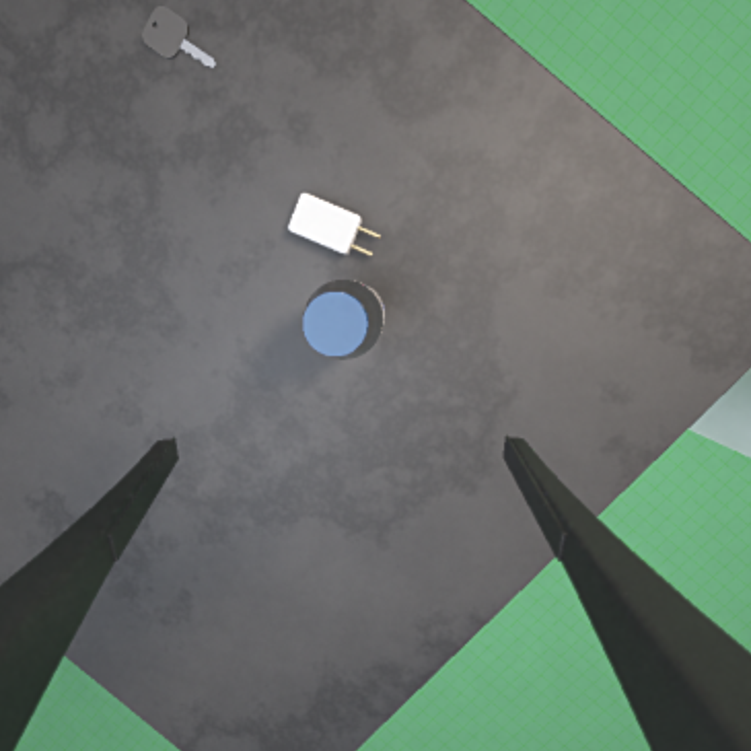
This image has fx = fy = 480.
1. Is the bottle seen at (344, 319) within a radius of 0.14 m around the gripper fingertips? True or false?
true
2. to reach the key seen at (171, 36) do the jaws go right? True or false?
false
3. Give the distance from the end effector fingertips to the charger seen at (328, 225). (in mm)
about 221 mm
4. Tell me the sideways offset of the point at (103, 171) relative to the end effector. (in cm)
17.6 cm to the left
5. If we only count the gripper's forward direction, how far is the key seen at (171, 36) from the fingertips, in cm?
about 27.2 cm
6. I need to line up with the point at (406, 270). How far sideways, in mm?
42 mm to the right
